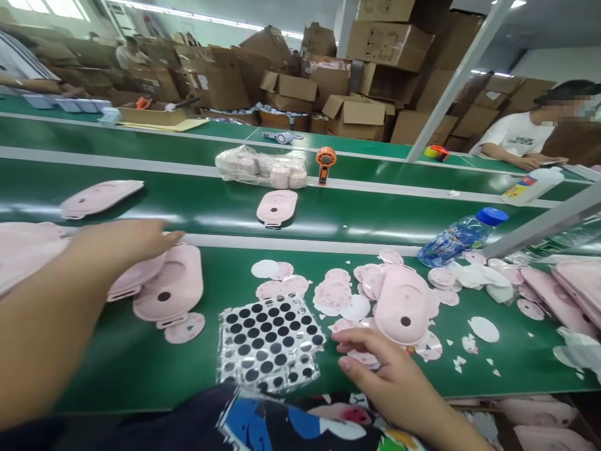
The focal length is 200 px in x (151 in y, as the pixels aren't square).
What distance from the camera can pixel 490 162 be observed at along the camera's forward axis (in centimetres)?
107.2

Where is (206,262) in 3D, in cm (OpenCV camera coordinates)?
(-18.2, 9.8, 43.2)

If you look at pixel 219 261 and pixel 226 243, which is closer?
pixel 219 261

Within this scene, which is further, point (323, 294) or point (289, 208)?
point (289, 208)

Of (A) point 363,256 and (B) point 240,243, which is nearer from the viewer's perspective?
(A) point 363,256

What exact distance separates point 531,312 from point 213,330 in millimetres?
616

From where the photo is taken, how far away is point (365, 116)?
1.47 metres

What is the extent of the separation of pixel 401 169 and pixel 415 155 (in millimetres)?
1046

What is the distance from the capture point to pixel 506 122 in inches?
40.02

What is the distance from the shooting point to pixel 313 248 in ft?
1.50

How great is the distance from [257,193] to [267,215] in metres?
0.23

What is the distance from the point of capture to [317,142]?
109.7 centimetres

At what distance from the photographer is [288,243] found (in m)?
0.48

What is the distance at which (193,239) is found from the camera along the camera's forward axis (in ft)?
1.63

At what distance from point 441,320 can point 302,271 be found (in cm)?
28.9

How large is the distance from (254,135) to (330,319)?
44.73 inches

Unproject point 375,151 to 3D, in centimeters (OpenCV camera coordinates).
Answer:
(44.9, -58.6, 111.5)

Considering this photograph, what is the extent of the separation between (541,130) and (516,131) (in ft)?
0.48

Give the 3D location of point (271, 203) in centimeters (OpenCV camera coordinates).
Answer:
(-7.3, -7.6, 54.2)

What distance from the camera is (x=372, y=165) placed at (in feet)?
6.28

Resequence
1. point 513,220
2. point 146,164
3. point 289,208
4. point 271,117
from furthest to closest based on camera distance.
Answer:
point 271,117
point 513,220
point 146,164
point 289,208

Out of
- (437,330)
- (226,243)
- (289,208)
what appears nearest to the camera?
(437,330)

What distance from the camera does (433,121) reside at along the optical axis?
2.412ft
